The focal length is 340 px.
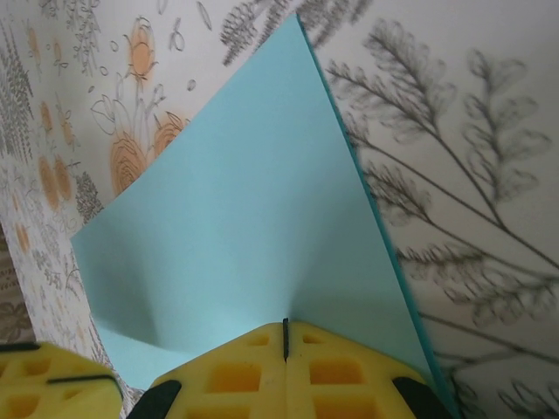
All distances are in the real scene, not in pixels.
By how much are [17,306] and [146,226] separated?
0.603 m

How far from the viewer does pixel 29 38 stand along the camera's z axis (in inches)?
7.87

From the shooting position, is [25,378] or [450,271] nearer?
[450,271]

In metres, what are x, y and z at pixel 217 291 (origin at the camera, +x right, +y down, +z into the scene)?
(-0.022, 0.028, 0.116)

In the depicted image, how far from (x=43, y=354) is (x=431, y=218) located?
15.1 cm

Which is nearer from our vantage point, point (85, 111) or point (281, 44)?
point (281, 44)

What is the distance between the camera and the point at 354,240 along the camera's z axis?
73mm

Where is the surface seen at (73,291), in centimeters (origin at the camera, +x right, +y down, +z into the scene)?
(-16.7, 6.6, 27.0)

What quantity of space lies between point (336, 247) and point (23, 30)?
242mm

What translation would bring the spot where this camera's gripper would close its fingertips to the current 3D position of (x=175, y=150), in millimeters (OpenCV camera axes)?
(-37, -55, 21)

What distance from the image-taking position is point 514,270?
0.175 ft

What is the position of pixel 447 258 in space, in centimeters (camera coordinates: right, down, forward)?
(2.9, 0.9, 6.0)

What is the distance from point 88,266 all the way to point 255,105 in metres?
0.188

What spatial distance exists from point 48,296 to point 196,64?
37.4cm

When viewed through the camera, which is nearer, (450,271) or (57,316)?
(450,271)

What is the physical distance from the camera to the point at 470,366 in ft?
0.203

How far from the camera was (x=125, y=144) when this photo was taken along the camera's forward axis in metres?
0.141

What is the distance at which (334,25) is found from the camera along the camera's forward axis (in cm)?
6.5

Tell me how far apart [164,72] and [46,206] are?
0.223m

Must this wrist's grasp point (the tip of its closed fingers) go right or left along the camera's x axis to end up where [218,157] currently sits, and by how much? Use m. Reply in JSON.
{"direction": "left", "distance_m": 0.019}

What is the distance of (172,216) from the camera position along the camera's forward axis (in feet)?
0.414

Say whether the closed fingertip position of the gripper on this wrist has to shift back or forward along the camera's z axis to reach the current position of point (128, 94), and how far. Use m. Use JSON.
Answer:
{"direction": "forward", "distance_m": 0.036}

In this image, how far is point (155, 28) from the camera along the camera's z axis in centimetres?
10.7

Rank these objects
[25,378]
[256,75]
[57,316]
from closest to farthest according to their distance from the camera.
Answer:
[256,75] < [25,378] < [57,316]

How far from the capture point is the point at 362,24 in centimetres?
6.1

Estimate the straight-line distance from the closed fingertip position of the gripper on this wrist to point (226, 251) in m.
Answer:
0.032

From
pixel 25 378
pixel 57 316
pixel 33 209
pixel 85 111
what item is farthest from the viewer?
pixel 57 316
